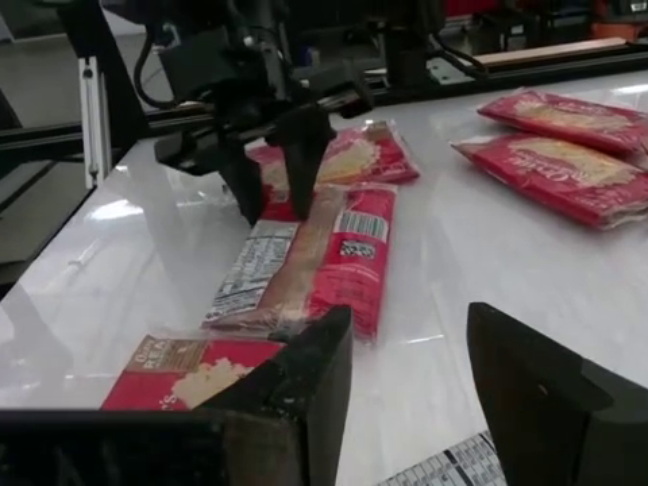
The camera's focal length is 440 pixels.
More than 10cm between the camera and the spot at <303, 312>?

Yes.

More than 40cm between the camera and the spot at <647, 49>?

Yes.

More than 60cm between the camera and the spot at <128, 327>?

No.

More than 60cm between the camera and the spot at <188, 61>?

No.

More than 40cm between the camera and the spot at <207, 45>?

No.

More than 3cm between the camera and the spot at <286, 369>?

Yes.

